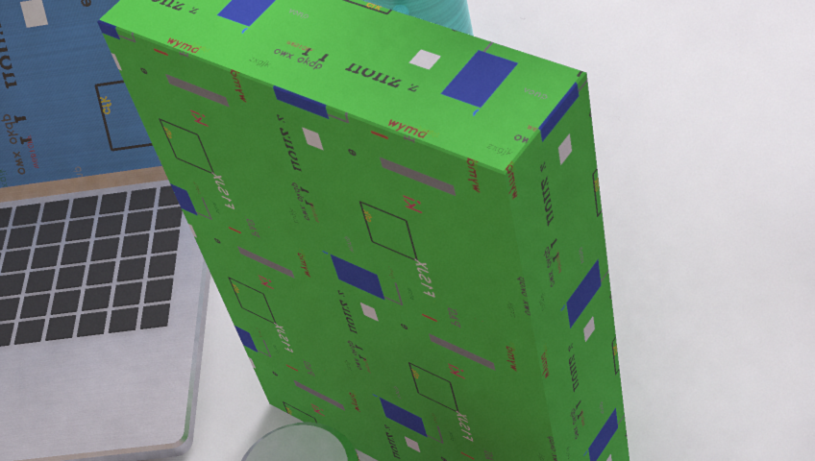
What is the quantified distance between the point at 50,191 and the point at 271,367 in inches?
9.69

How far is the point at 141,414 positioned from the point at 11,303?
128 mm

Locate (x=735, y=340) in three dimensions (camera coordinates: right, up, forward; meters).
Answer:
(0.173, -0.058, 0.729)

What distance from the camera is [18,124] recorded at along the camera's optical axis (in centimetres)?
86.3

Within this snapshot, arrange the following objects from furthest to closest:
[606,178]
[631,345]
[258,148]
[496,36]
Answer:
[496,36] → [606,178] → [631,345] → [258,148]

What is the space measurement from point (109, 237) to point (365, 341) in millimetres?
282

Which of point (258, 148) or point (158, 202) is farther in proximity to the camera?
point (158, 202)

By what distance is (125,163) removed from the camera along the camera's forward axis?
867 mm

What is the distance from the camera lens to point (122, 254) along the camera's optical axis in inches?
32.74

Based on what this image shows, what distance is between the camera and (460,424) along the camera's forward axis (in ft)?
2.047

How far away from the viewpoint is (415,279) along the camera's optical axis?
549 mm

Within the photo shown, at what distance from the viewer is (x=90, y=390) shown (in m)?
0.769

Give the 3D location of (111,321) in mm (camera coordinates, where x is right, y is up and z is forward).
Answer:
(-171, -52, 798)

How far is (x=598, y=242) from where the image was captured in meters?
0.545

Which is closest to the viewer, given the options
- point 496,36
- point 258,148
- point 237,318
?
point 258,148

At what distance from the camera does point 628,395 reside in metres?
0.719

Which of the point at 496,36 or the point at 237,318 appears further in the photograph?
the point at 496,36

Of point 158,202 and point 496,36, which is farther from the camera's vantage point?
point 496,36

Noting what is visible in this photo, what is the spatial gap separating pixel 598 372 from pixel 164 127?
212 millimetres

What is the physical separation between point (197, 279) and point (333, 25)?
12.59 inches

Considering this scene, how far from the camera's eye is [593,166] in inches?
20.30

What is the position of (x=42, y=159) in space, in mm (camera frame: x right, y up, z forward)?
(-229, 44, 870)

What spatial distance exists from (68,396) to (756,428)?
37.1 centimetres
